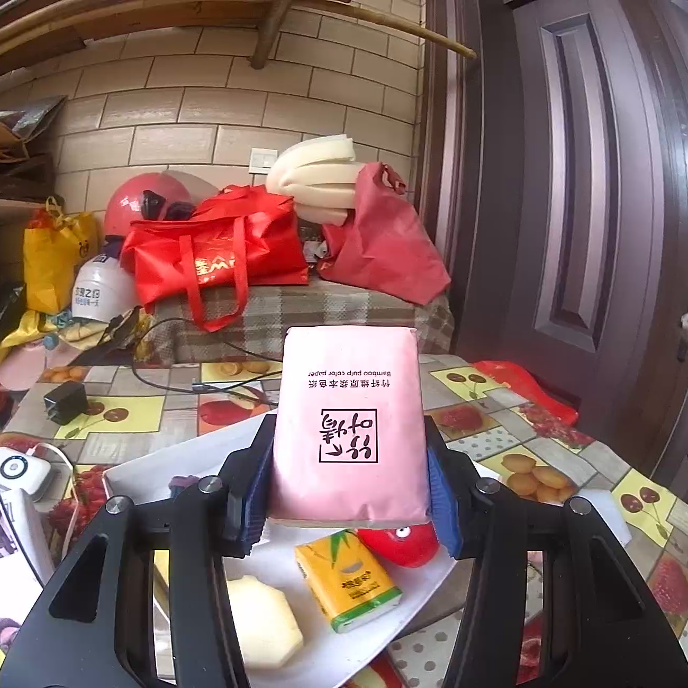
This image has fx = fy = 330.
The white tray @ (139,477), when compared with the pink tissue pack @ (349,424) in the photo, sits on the left.
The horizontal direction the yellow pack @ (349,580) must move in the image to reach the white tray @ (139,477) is left.
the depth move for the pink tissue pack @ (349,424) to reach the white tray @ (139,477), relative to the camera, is farther
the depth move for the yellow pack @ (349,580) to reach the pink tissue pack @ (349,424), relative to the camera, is closer
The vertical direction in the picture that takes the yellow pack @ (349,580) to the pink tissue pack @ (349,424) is up.
